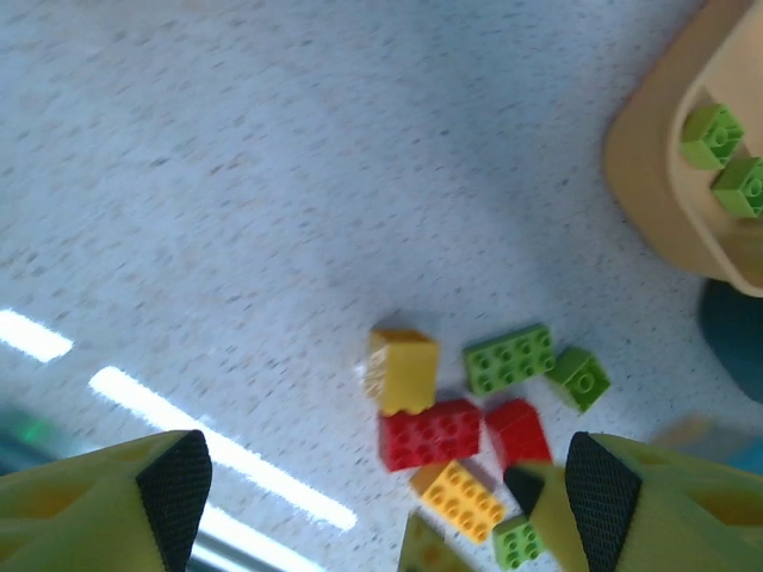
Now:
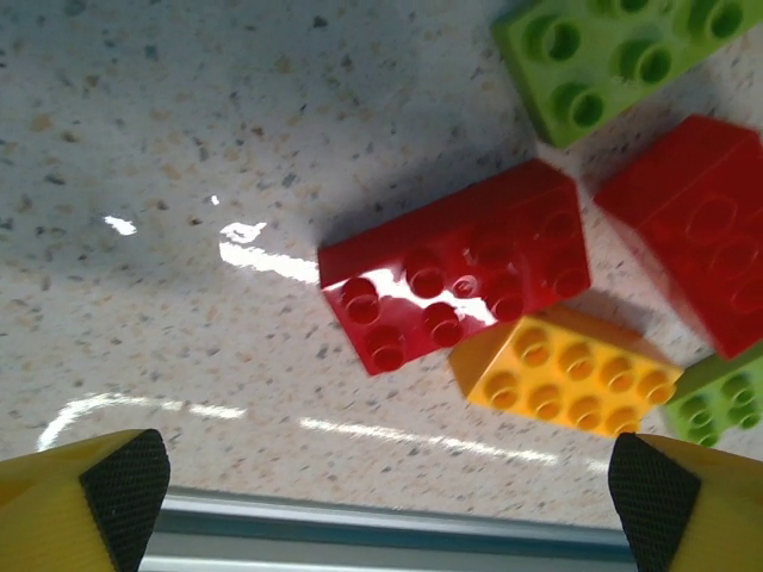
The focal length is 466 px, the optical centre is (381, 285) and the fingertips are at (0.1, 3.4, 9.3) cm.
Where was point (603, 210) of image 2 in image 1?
[487, 424]
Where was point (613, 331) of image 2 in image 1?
[481, 483]
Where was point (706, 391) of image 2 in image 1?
[516, 530]
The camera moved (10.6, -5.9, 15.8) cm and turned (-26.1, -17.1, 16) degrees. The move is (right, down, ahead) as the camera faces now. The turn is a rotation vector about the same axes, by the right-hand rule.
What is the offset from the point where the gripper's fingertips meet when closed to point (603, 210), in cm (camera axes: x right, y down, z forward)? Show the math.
Same point in image 1: (487, 424)
Lens distortion: small
Corrected for the turn = (487, 424) rotated by (26.1, 17.1, -16) degrees = (655, 152)
Parallax in y = 152 - 210 = -58 px
Pixels from centre = 152 - 285 = -133 px
Depth = (focal length * move down - pixels from centre * move ahead) / parallax = (466 * (-5.9) - (-133) * 15.8) / (-58) = (-2749.4 - (-2101.4)) / (-58) = -648 / (-58) = 11.2 cm
Right of the camera = (x - centre x) * depth / focal length = (603 - 381) * 11.2 / 466 = 5.3 cm
Down from the camera = (y - centre y) * depth / focal length = (210 - 285) * 11.2 / 466 = -1.8 cm
Offset = (right, down, depth) - fingertips = (5.3, -1.8, 11.2) - (0.1, 3.4, 9.3) = (5.2, -5.2, 1.9) cm
Between the fingers? no
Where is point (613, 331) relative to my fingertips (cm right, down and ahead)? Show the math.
Same point in image 1: (481, 483)
Lens distortion: small
Corrected for the turn = (481, 483) rotated by (26.1, 17.1, -16) degrees = (654, 214)
Parallax in y = 214 - 331 = -117 px
Pixels from centre = 214 - 285 = -71 px
Depth = (focal length * move down - pixels from centre * move ahead) / parallax = (466 * (-5.9) - (-71) * 15.8) / (-117) = (-2749.4 - (-1121.8)) / (-117) = -1627.6 / (-117) = 13.9 cm
Right of the camera = (x - centre x) * depth / focal length = (613 - 381) * 13.9 / 466 = 6.9 cm
Down from the camera = (y - centre y) * depth / focal length = (331 - 285) * 13.9 / 466 = 1.4 cm
Offset = (right, down, depth) - fingertips = (6.9, 1.4, 13.9) - (0.1, 3.4, 9.3) = (6.8, -2.0, 4.6) cm
Between the fingers? no
